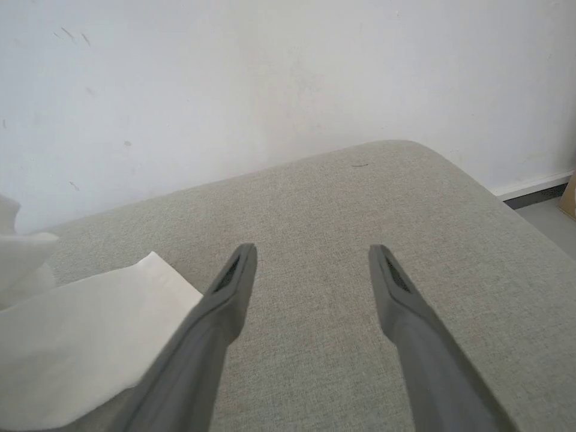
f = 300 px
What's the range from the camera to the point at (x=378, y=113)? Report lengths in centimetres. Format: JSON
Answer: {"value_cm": 52.0}
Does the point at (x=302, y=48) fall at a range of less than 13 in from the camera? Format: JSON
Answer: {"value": false}
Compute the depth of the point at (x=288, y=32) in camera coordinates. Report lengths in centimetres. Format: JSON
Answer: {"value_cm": 42.6}
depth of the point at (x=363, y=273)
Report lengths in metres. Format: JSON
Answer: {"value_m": 0.236}
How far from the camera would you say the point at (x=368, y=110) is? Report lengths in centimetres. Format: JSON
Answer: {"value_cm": 51.3}
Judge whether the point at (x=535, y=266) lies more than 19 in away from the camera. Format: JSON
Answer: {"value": false}
